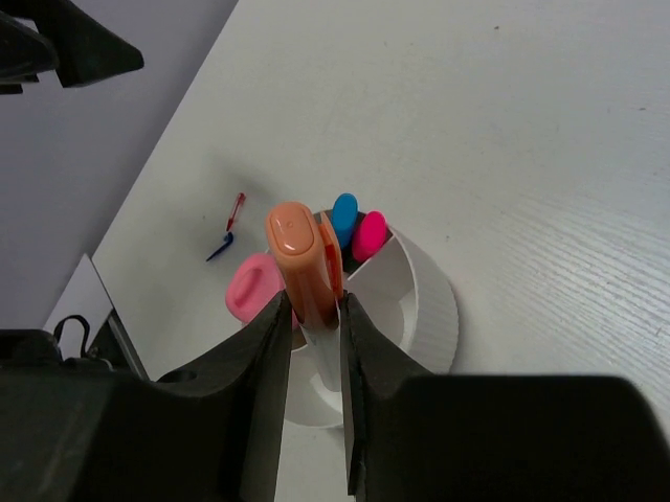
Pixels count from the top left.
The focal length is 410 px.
<question>distance camera the point at (488, 166)</question>
<answer>33.6cm</answer>
<question>distance camera the point at (200, 136)</question>
<answer>63.5cm</answer>
<question>distance camera the point at (492, 358)</question>
<answer>29.1cm</answer>
<question>distance camera the point at (228, 368)</question>
<answer>8.1cm</answer>
<question>distance camera the point at (259, 121)</question>
<answer>55.2cm</answer>
<question>distance camera the point at (445, 22)</question>
<answer>40.7cm</answer>
<question>So how far away from us is the point at (411, 55) in this picture?</question>
<answer>42.1cm</answer>
